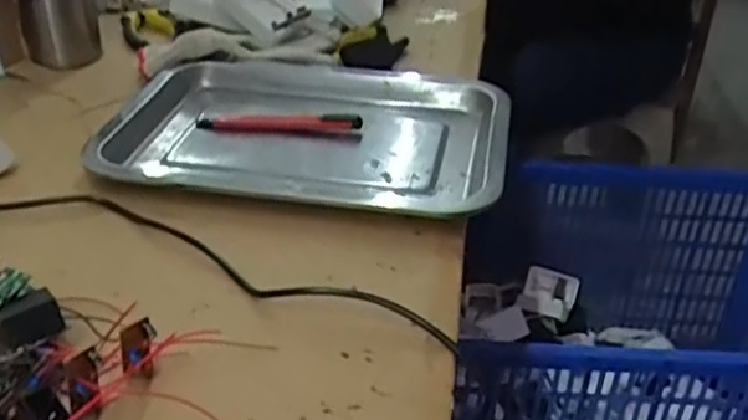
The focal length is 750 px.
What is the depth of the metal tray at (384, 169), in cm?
59.1
